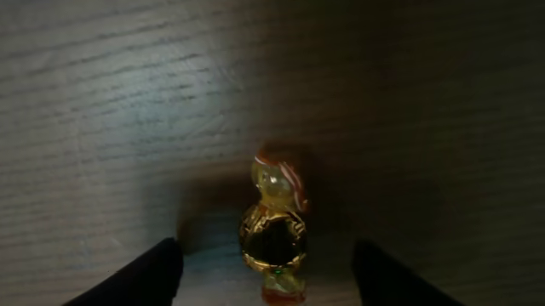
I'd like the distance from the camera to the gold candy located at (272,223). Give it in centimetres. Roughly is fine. 8
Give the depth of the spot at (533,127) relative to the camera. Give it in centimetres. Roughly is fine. 9
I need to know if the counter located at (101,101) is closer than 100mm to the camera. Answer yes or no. Yes.
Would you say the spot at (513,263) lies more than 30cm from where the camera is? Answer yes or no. No.
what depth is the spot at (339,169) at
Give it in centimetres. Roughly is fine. 9
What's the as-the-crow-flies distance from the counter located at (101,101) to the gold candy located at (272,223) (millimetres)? 63
